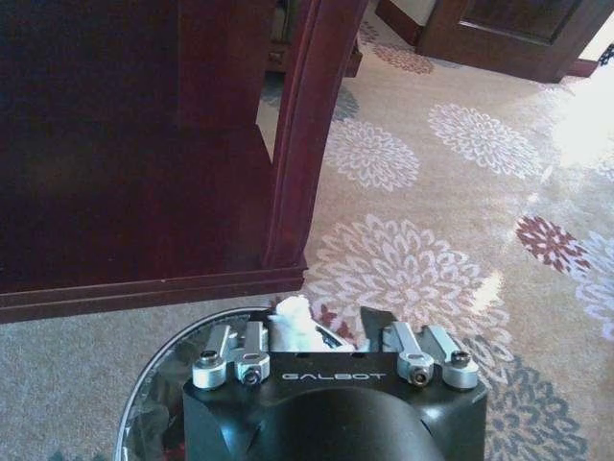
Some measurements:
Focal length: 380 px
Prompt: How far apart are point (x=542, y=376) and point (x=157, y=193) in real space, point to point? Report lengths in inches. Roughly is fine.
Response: 32 inches.

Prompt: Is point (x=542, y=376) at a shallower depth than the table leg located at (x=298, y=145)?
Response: No.

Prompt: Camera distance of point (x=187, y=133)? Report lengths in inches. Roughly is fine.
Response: 33 inches.

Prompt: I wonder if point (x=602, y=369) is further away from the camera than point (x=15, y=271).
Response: Yes.

